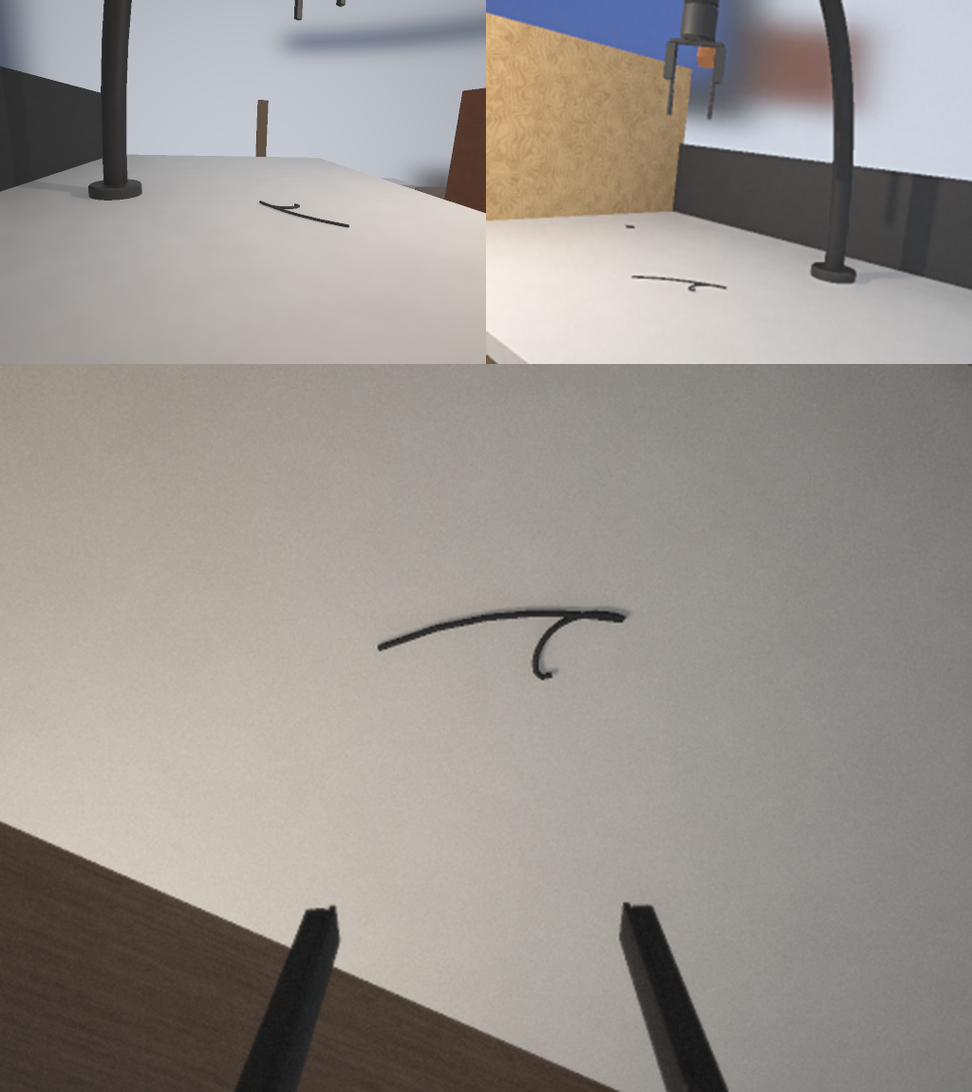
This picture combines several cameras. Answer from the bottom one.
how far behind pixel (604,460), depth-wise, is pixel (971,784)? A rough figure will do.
4 inches
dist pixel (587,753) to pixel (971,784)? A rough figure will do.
11 inches
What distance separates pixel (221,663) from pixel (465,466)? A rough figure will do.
8 inches
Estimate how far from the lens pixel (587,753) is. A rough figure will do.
17 inches
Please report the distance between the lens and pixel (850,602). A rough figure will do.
15 inches
